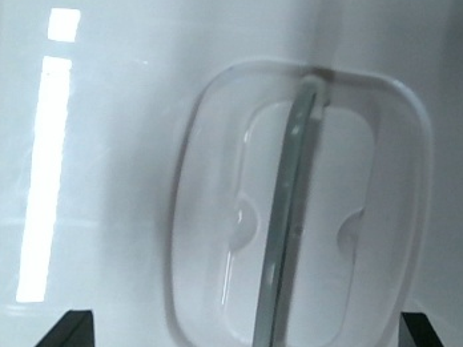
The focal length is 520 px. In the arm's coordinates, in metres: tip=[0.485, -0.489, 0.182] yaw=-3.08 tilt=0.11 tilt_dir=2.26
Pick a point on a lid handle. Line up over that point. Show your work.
Lid handle: pixel (284, 258)
Going straight down, the gripper lands at: (248, 264)
Error right in the image ≈ 0.014 m
Error up in the image ≈ 0.003 m
Image right, in the arm's axes = (cos(yaw), sin(yaw)) = (cos(-3.08), sin(-3.08)) = (-0.998, -0.062)
Image up, in the arm's axes = (-sin(yaw), cos(yaw)) = (0.062, -0.998)
Move = error right × image right + error up × image up = 0.014 × (-0.998, -0.062) + 0.003 × (0.062, -0.998) = (-0.014, -0.004) m
Goal = tip + move = (0.485, -0.489) + (-0.014, -0.004) = (0.471, -0.493) m
Length of the move = √((-0.014)² + (-0.004)²) = 0.015 m
Already lined up (within 0.02 m)? 0.015 < 0.02, so yes
